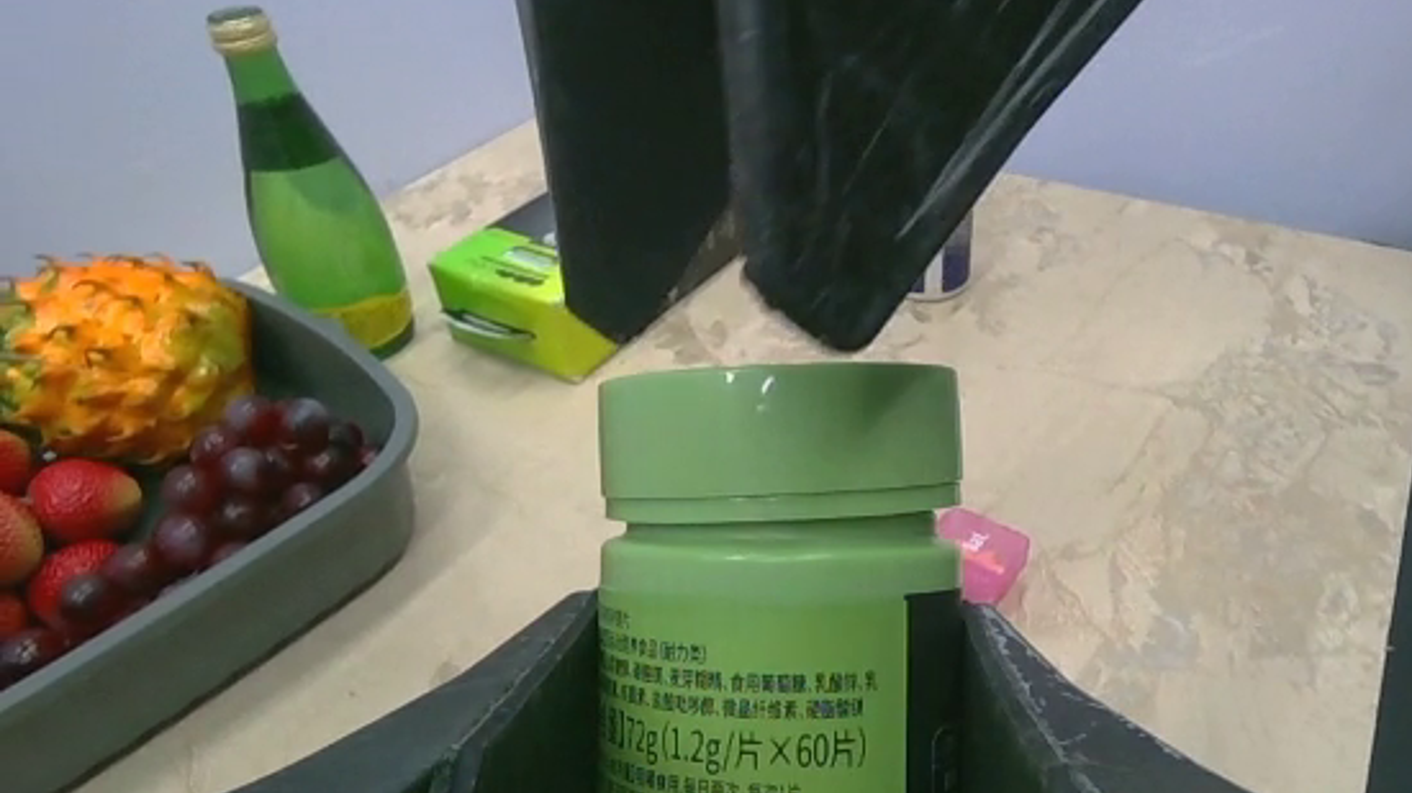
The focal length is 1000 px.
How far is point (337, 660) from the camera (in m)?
0.408
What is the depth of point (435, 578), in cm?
44.3
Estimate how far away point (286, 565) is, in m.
0.386
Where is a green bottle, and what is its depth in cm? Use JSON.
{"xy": [766, 740], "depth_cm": 11.2}
